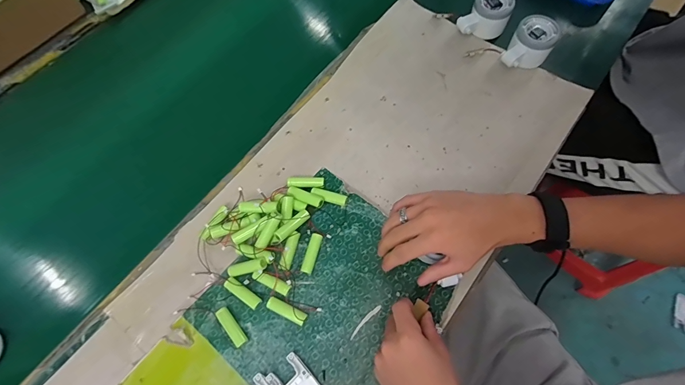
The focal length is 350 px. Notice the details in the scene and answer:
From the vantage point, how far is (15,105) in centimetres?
58.3

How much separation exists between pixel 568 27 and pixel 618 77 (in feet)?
0.64

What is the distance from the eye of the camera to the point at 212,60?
0.70 meters

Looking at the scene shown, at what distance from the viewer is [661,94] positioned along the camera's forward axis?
57.6cm

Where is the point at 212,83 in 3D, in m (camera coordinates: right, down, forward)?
(-0.257, -0.218, 0.698)

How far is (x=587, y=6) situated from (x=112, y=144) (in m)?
0.83

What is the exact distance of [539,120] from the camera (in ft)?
1.57

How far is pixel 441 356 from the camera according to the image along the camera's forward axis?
0.32m

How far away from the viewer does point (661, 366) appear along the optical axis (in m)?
0.94

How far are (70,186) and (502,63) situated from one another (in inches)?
27.89

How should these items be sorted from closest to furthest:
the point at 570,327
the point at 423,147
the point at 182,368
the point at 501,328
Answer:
the point at 182,368, the point at 423,147, the point at 501,328, the point at 570,327

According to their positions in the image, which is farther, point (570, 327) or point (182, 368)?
point (570, 327)

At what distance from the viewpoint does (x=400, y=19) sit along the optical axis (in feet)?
1.85

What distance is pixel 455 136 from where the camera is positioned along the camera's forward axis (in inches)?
19.05

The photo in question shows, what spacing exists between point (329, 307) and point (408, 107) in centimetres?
30.2

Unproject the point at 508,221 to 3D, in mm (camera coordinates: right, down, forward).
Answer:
(163, 28, 332)

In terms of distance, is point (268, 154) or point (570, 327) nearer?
point (268, 154)

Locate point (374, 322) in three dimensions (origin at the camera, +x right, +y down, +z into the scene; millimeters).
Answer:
(37, 151, 404)

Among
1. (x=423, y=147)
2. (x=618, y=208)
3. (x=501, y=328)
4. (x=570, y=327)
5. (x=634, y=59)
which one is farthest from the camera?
(x=570, y=327)

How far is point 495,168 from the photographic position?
18.14 inches

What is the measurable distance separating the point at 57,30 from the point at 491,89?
2.385 feet

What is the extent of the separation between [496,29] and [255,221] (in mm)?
465

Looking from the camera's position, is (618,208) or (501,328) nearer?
(618,208)
